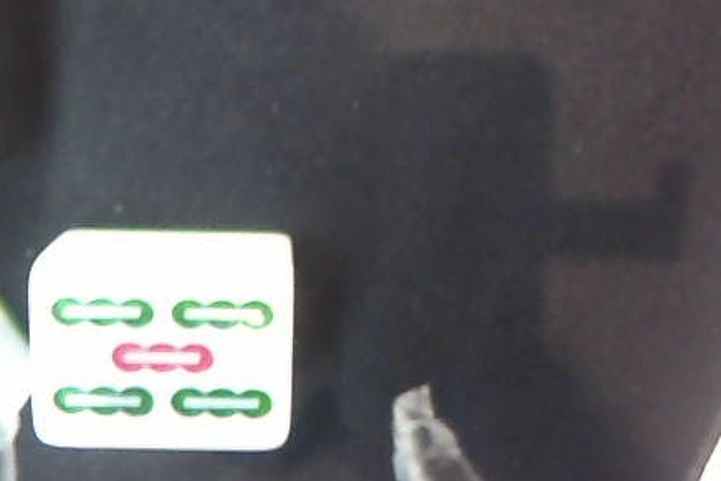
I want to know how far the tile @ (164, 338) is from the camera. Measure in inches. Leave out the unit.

5.2

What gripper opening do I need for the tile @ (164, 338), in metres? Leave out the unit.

0.046

